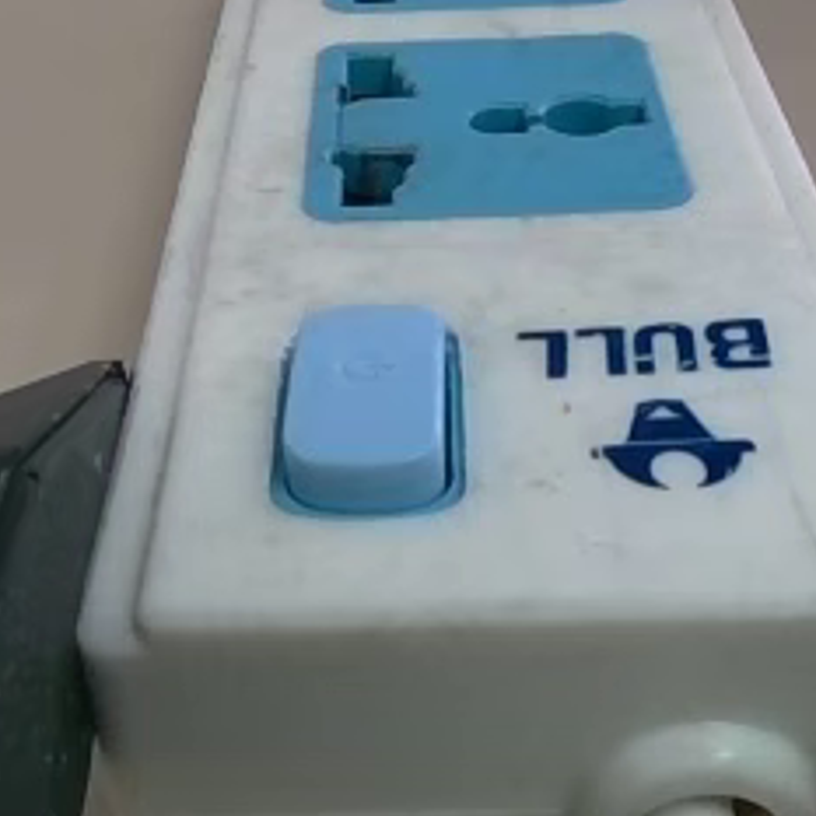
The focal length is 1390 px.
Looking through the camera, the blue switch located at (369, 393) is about 9 cm away.
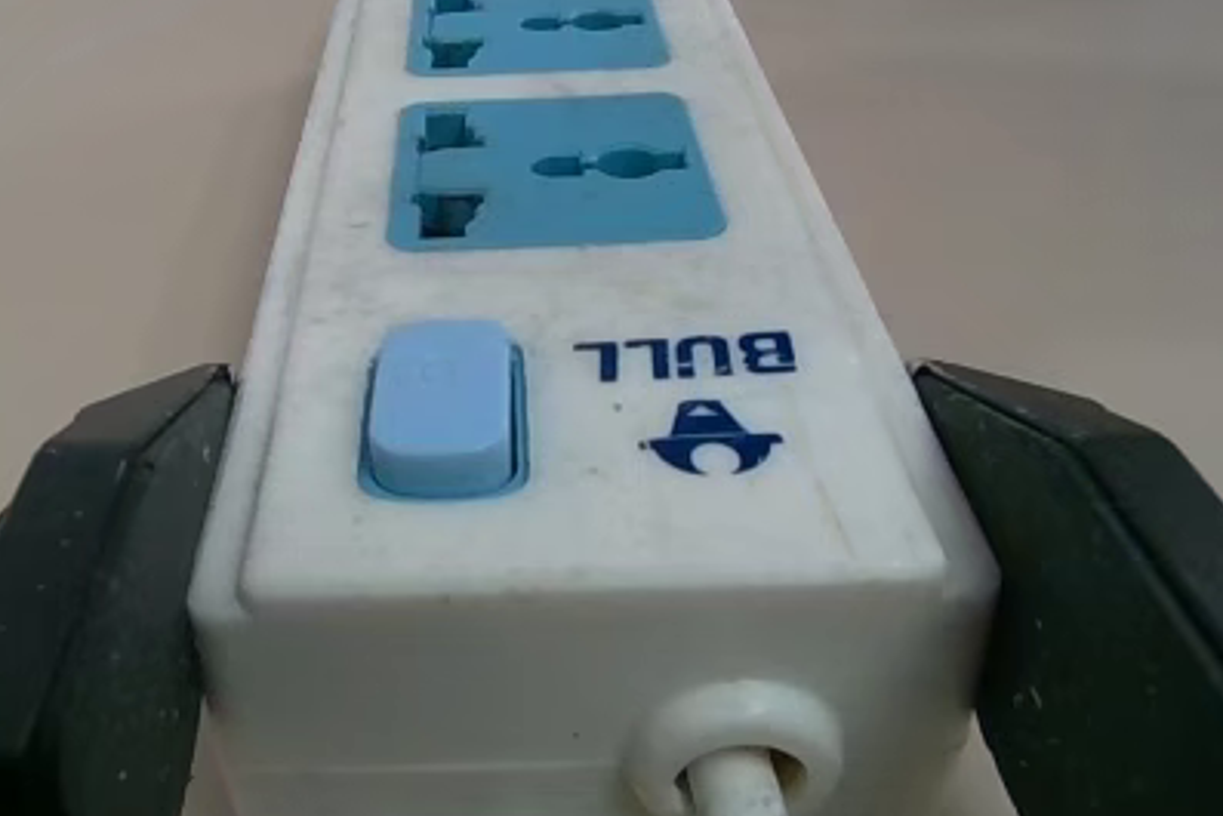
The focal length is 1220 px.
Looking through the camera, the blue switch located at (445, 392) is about 9 cm away.
